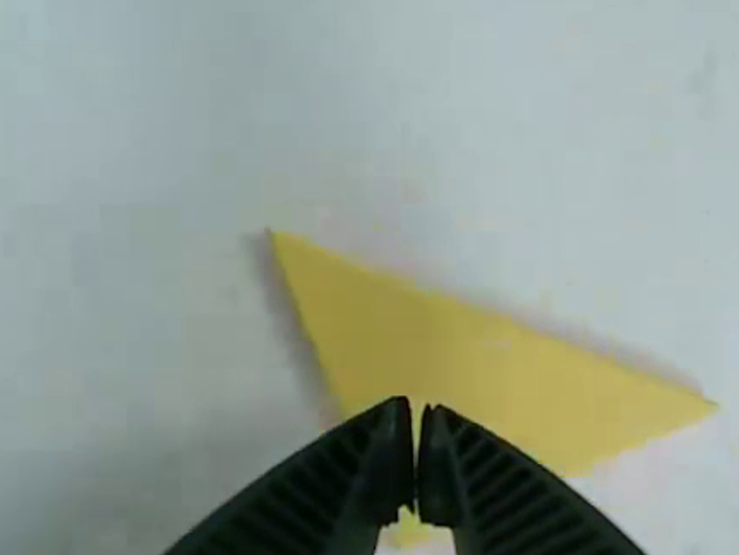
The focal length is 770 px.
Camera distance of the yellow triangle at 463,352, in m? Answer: 0.167 m
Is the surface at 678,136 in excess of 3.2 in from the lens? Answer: yes
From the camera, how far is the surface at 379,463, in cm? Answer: 11.5 cm
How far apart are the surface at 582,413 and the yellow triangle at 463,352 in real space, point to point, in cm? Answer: 2.9 cm
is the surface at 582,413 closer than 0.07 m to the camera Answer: no
